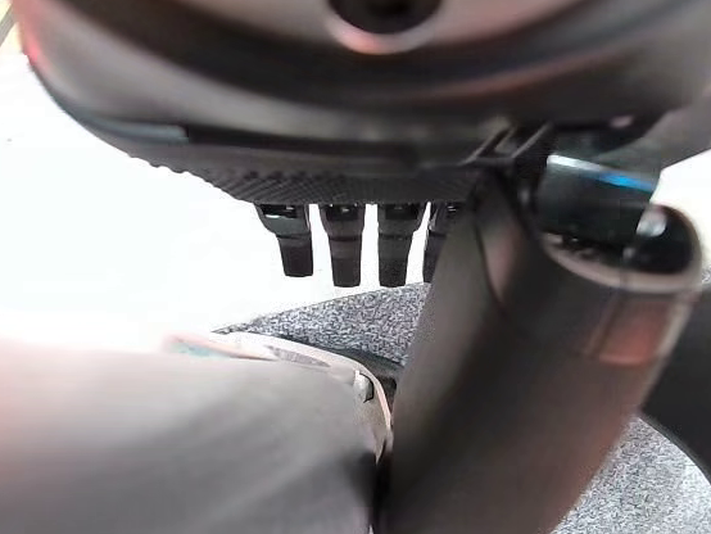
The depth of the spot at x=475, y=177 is 6.8 cm.
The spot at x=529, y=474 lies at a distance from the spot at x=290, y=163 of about 7.2 cm.
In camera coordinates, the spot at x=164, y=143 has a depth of 6.6 cm.
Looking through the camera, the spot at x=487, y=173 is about 6.5 cm away.
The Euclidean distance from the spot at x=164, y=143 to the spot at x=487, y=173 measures 5.3 cm.
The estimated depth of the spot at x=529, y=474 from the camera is 6.9 cm.
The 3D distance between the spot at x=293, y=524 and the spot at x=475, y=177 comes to 8.0 cm.
